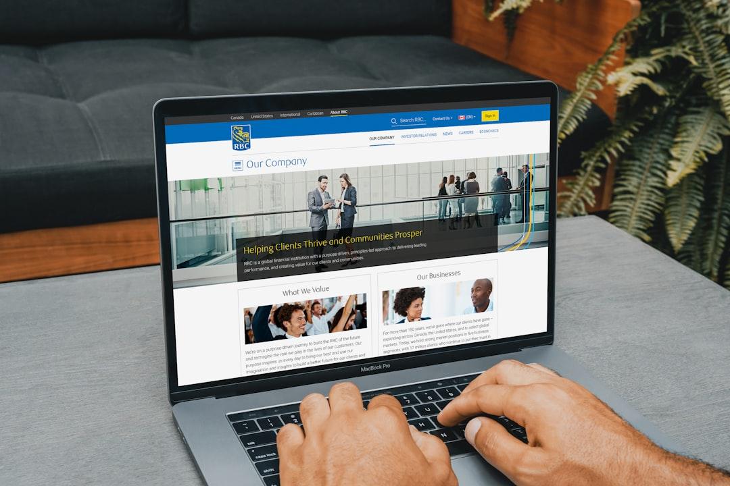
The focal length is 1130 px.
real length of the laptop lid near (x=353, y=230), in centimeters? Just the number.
33.5
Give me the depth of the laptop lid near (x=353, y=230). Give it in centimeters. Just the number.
95.3
